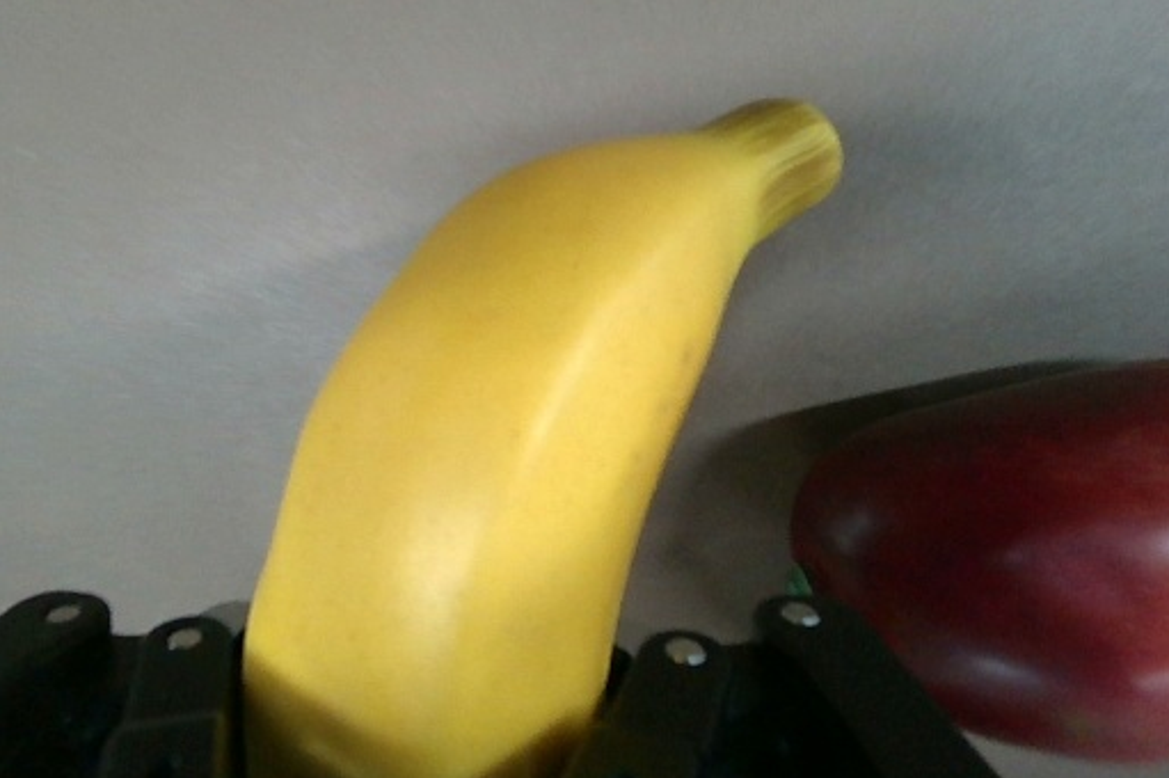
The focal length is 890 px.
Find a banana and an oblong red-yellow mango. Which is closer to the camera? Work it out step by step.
Banana: pixel (518, 433), depth: about 9.9 cm
Oblong red-yellow mango: pixel (1023, 548), depth: about 14.4 cm
Compare the depths: 9.9 < 14.4
Closer to the camera: banana
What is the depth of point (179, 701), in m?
0.101
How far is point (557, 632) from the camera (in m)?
0.100
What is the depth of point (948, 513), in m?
0.150
